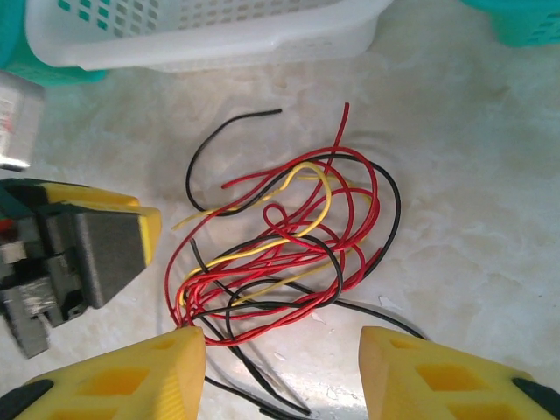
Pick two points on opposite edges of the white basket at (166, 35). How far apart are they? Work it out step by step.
True size ≈ 24.0 cm
Edges: (27, 36), (373, 36)
Size in pixels = 373 - 27 = 346 px
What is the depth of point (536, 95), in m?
0.21
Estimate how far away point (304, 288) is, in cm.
25.7
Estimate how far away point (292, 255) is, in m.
0.25
